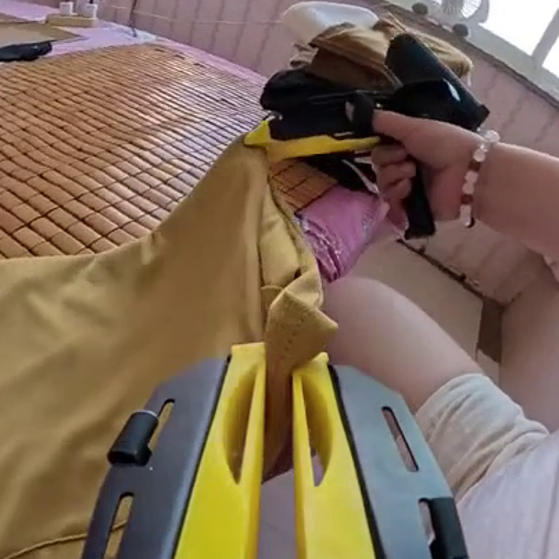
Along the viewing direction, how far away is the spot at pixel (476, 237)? 1667 millimetres.
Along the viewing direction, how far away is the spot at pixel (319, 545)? 59 millimetres.
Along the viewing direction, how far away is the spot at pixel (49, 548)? 196 millimetres.
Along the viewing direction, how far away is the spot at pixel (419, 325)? 400 millimetres.
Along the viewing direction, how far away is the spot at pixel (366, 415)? 90 millimetres.
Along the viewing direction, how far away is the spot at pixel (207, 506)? 67 millimetres.
